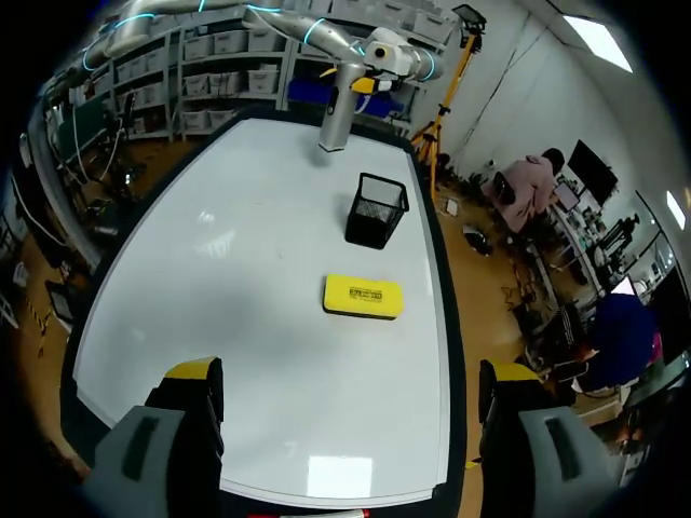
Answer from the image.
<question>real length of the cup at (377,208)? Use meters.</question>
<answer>I make the cup at (377,208) about 0.120 meters.</answer>
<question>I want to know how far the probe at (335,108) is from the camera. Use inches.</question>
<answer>Close to 13.3 inches.</answer>
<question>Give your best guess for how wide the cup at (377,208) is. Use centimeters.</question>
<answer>7.5 centimeters, roughly.</answer>
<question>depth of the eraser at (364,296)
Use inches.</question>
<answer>I'd estimate 11.9 inches.</answer>
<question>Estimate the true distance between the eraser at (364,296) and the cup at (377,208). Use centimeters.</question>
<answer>It comes to 12.7 centimeters.</answer>
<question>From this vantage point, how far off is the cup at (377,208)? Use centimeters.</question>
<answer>It's roughly 32.5 centimeters from the lens.</answer>
